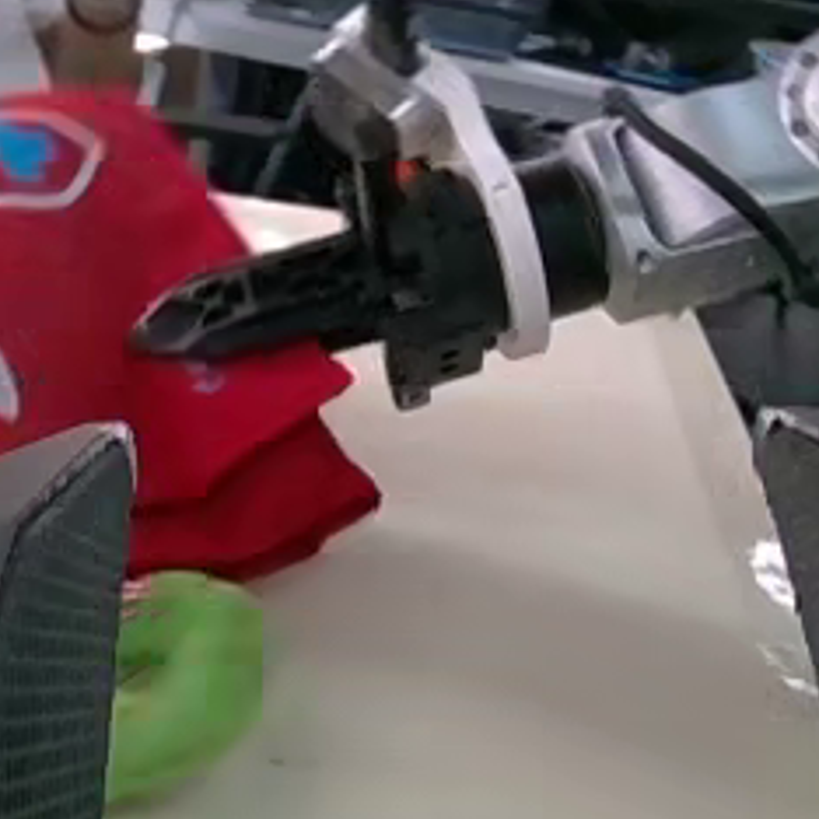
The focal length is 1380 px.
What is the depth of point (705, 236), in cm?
38.7
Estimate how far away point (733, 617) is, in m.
0.41
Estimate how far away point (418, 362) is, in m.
0.41
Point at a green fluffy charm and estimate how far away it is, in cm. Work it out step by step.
Position in the image: (190, 645)
Edges: (181, 780), (197, 574)
Size in the image = sqrt((197 - 181)^2 + (780 - 574)^2) = 207 px
Physical size ≈ 5.0 cm
Distance from the camera = focal length * physical size / size in the image = 1380 * 5.0 / 207 = 33.3 cm
